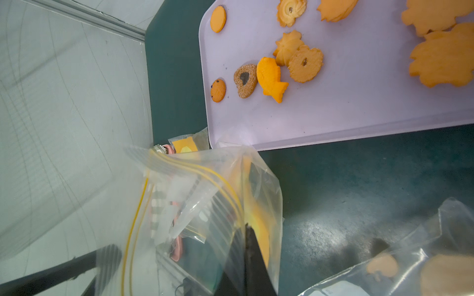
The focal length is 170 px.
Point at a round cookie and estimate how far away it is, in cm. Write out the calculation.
Location: (246, 73)
Endpoints: (244, 65), (246, 97)
Apparent span = √((246 − 244)² + (97 − 65)²) = 32 px
Real span ≈ 5.0 cm
Distance = focal length × real span / apparent span = 170 × 5.0 / 32 = 26.6 cm
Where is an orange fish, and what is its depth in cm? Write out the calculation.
Location: (269, 72)
Endpoints: (260, 59), (282, 100)
Apparent span = √((282 − 260)² + (100 − 59)²) = 47 px
Real span ≈ 6.2 cm
Distance = focal length × real span / apparent span = 170 × 6.2 / 47 = 22.4 cm
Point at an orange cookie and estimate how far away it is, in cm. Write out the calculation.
Location: (305, 64)
Endpoints: (294, 54), (317, 73)
Apparent span = √((317 − 294)² + (73 − 54)²) = 30 px
Real span ≈ 3.9 cm
Distance = focal length × real span / apparent span = 170 × 3.9 / 30 = 22.1 cm
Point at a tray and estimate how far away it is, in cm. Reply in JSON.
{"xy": [363, 99], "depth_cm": 17.5}
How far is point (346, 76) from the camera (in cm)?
18.5
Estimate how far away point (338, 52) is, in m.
0.19
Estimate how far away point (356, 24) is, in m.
0.18
